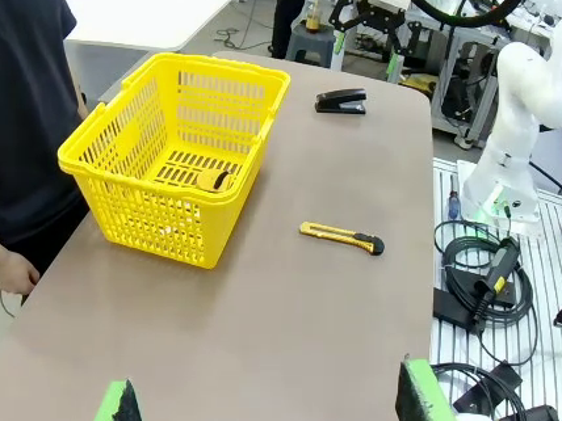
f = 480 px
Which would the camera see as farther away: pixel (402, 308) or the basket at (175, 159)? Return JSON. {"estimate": "basket at (175, 159)"}
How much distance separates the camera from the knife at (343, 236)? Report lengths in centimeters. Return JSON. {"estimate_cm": 79}
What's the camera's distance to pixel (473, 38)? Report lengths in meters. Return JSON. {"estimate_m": 2.18}
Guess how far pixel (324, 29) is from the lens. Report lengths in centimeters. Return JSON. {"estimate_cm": 258}
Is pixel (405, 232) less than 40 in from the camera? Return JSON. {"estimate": true}
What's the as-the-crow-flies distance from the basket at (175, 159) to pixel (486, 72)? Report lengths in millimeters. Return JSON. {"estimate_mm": 2362}
